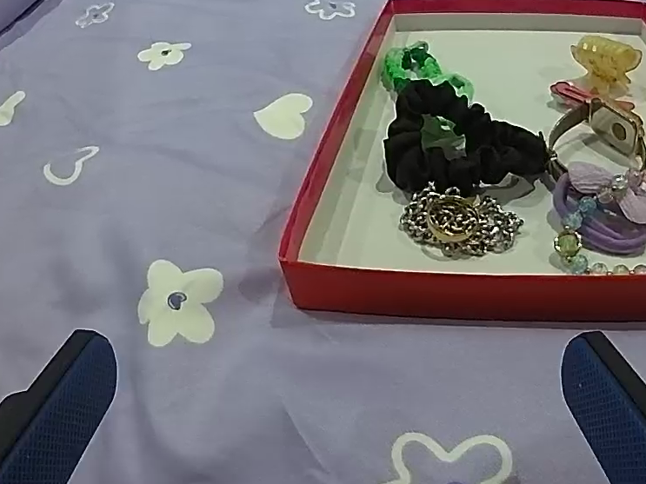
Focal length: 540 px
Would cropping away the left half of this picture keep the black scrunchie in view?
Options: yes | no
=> yes
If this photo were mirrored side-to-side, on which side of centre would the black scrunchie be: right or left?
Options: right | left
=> left
